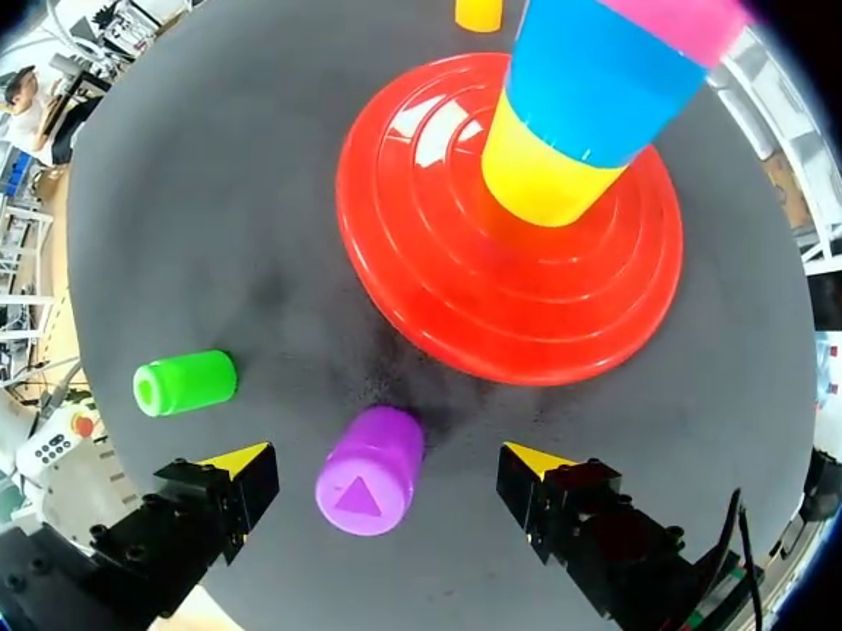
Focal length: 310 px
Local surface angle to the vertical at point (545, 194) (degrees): 4
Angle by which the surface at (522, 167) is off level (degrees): 86
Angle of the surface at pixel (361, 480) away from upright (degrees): 87
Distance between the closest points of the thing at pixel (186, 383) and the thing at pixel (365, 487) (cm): 7.0
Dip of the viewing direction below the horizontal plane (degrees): 84
